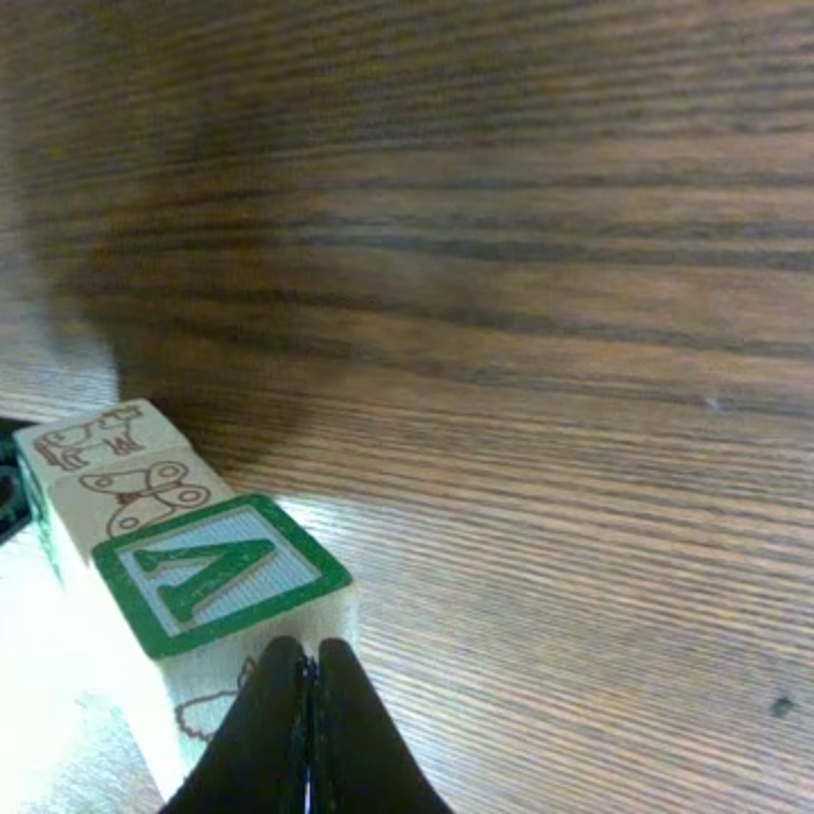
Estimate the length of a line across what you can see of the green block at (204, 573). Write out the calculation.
Actual span ≈ 3.0 cm
Edge pixels: (121, 606), (309, 534)
Span in pixels = √((309 − 121)² + (606 − 534)²) = 201 px
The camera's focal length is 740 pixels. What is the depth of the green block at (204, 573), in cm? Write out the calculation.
Depth = focal length × actual span / span in pixels = 740 × 3.0 / 201 = 11.0 cm
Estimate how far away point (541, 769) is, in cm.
14.9
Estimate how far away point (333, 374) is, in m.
0.141
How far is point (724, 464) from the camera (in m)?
0.108
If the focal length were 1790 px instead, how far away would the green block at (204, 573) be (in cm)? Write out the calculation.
Depth = focal length × actual span / span in pixels = 1790 × 3.0 / 201 = 26.7 cm
